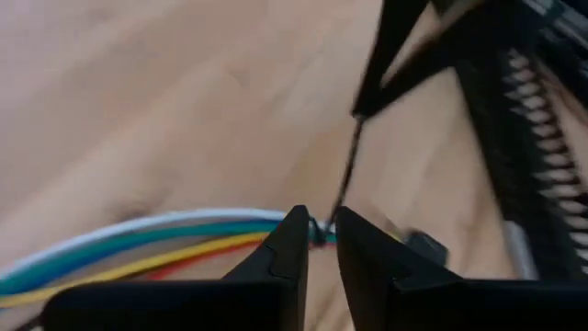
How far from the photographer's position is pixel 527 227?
0.824 feet

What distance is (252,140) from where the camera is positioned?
0.191 metres

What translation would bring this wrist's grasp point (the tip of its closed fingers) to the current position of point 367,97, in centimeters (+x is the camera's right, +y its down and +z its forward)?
(2.6, -5.5, 4.2)

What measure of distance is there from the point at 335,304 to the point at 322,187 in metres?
0.075

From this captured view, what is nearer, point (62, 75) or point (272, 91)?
point (62, 75)

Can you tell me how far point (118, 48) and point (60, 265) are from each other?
121 mm

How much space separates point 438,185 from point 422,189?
0.019 m

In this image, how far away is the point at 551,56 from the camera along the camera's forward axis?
34.7 cm

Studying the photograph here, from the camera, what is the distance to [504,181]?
26.3cm

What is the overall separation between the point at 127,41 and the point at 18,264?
128mm

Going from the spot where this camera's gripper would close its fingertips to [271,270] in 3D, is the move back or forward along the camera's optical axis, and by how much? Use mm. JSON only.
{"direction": "back", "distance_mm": 49}

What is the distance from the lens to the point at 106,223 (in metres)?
0.149

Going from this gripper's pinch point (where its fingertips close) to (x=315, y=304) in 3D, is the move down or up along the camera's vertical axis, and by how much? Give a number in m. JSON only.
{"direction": "down", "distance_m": 0.064}

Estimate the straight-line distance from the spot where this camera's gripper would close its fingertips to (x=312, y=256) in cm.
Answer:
8.5

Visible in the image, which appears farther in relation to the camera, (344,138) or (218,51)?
(344,138)

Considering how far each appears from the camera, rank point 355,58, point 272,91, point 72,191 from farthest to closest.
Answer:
point 355,58
point 272,91
point 72,191

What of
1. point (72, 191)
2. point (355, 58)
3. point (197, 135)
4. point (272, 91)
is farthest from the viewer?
point (355, 58)

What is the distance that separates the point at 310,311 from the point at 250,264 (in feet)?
0.432

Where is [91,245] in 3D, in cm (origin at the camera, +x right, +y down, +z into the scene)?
(-10.0, 3.7, 14.3)

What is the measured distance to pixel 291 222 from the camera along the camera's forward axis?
88 mm

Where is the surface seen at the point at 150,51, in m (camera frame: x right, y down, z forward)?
(-0.089, -0.071, 0.180)

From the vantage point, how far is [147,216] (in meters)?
0.156

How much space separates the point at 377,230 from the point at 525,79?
0.947 feet

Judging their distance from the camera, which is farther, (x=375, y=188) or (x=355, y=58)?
(x=355, y=58)

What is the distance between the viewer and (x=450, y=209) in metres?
0.244

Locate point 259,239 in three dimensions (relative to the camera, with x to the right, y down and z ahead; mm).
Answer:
(-22, 42, 175)

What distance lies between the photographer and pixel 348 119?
0.226 metres
